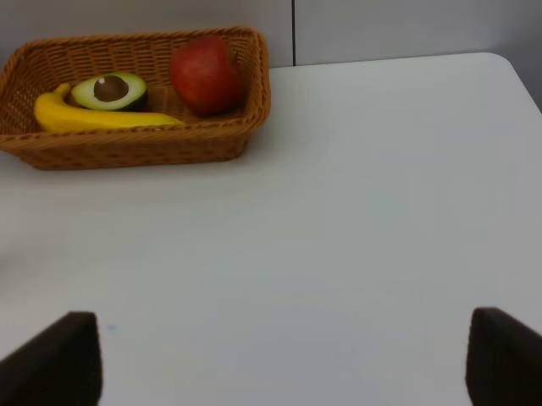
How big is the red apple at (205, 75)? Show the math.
Physical size ≈ 7.8 cm
Edges: (188, 43), (223, 110)
Size in pixels = √((223 − 188)² + (110 − 43)²) = 76 px
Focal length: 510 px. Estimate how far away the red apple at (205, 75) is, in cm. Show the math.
Distance from the camera = focal length × physical size / size in pixels = 510 × 7.8 / 76 = 52.3 cm
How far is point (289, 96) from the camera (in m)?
0.633
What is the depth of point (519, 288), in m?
0.427
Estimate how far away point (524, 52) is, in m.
0.672
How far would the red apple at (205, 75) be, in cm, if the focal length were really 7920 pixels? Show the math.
Distance from the camera = focal length × physical size / size in pixels = 7920 × 7.8 / 76 = 812.8 cm
